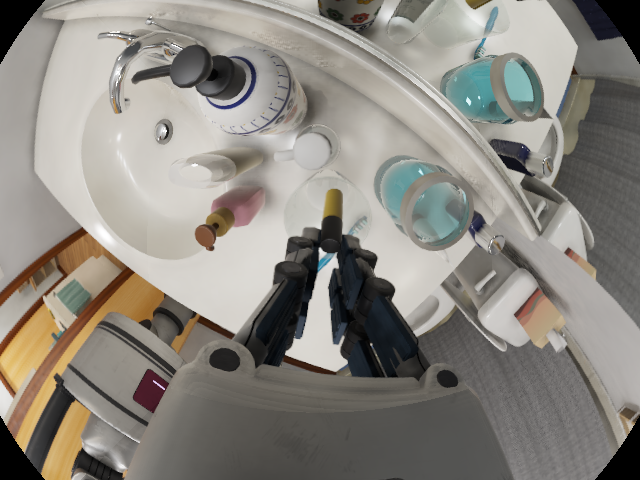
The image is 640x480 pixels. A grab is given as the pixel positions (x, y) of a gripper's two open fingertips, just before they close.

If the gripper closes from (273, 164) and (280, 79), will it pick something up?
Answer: No

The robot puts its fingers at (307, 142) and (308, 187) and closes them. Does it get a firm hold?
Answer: No

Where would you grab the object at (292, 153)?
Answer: [[304, 177], [308, 118]]

